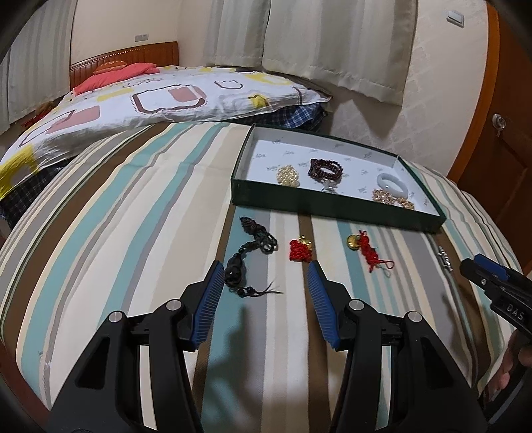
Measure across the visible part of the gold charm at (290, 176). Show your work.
True span ≈ 3.0 cm
Opposite edges: (276, 176), (298, 176)
Apparent span = 298 - 276 = 22 px
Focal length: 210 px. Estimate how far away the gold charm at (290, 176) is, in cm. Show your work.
Depth = focal length · true span / apparent span = 210 · 3.0 / 22 = 28.6 cm
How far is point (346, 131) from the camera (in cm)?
96.7
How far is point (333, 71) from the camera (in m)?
0.779
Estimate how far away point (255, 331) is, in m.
0.138
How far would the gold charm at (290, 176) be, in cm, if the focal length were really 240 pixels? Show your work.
Depth = focal length · true span / apparent span = 240 · 3.0 / 22 = 32.7 cm
